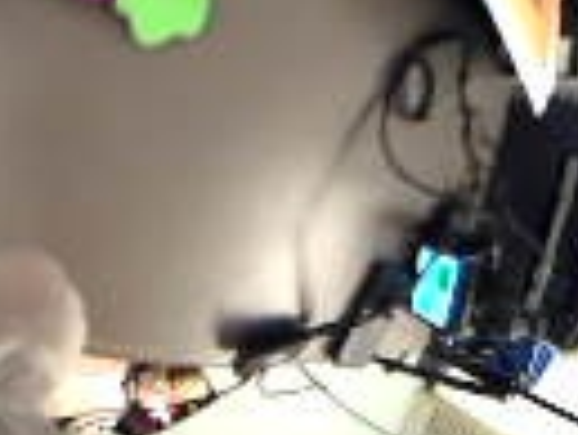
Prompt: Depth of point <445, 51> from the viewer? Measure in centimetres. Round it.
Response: roughly 41 cm

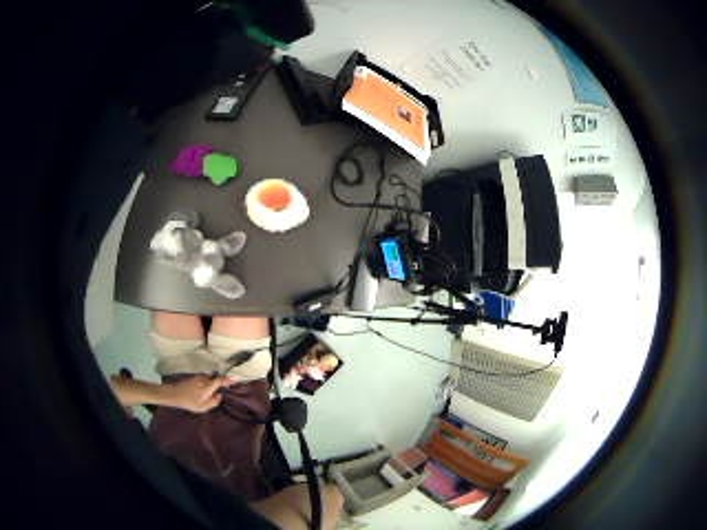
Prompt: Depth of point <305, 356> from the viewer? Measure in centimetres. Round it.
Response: roughly 94 cm

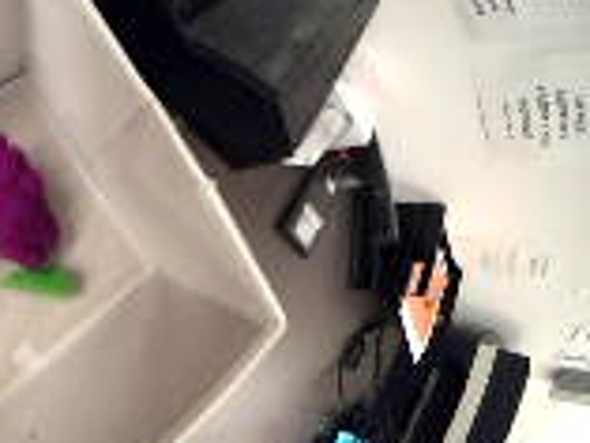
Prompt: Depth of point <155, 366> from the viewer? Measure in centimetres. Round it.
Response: roughly 15 cm

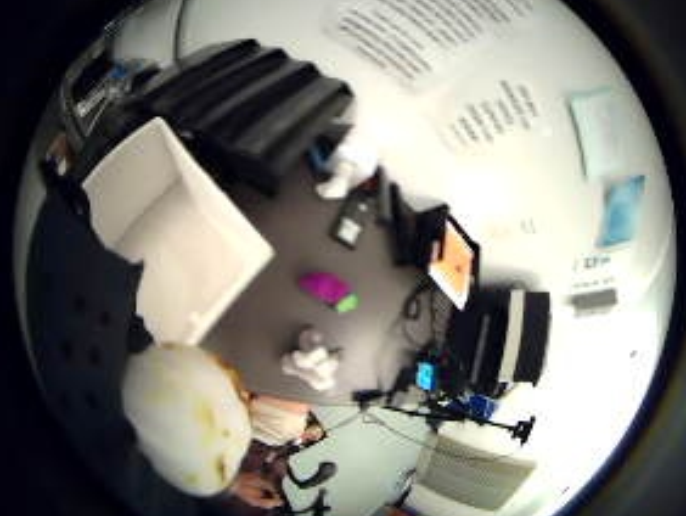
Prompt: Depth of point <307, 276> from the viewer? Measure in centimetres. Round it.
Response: roughly 44 cm

